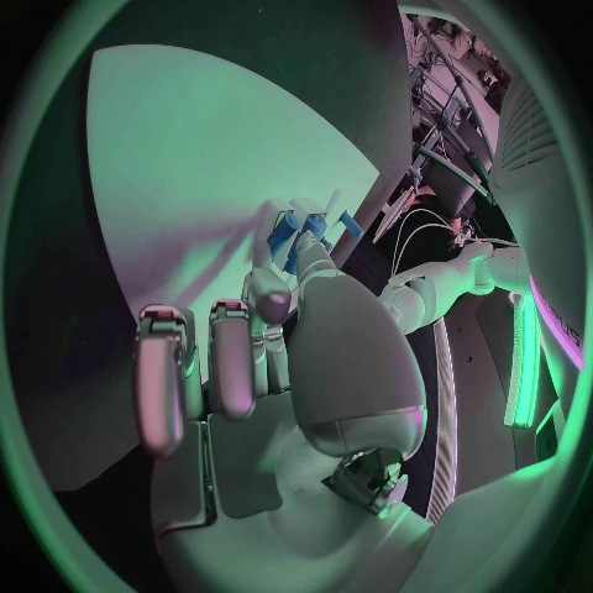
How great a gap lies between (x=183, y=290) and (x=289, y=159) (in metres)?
0.11

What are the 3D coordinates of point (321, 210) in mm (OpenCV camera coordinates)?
(32, -72, 164)

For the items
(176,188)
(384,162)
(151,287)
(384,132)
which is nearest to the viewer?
(176,188)

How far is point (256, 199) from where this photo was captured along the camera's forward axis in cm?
11.4

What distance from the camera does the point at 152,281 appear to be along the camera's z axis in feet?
0.28

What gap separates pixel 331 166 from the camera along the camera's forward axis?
0.15 metres

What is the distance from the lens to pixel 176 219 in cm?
7.6

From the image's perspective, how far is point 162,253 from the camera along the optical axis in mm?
81

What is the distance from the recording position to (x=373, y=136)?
0.17 meters

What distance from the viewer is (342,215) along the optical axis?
0.804 ft

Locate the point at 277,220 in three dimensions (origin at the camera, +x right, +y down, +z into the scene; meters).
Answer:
(-0.012, -0.049, 0.130)

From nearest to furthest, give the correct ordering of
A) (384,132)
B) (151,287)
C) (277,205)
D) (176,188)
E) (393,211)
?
(176,188)
(151,287)
(277,205)
(384,132)
(393,211)

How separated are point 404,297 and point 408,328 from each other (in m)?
0.05

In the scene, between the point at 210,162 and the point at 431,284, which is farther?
the point at 431,284

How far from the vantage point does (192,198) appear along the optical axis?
7.6cm

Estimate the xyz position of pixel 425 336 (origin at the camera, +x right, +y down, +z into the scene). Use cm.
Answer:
(189.6, 46.0, 187.4)

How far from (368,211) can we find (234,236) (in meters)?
0.44

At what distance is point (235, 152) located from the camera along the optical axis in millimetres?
77

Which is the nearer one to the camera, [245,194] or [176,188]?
[176,188]

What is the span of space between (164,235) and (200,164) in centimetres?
3.8

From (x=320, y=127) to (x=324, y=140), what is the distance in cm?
1.4

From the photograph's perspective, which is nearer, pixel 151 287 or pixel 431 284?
pixel 151 287

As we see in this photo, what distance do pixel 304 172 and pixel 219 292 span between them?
4.67 inches
